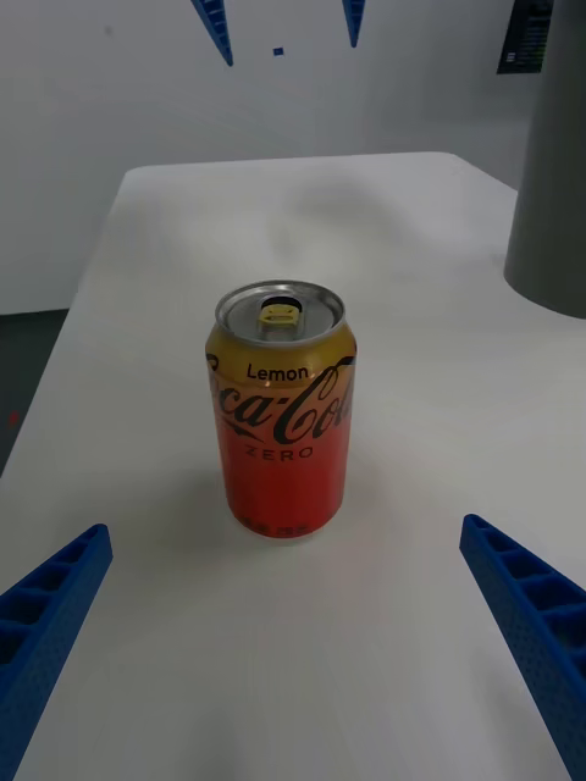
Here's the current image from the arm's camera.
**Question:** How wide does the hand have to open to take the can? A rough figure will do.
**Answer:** 6 cm

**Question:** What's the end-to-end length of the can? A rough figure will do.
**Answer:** 13 cm

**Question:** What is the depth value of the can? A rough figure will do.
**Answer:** 18 cm

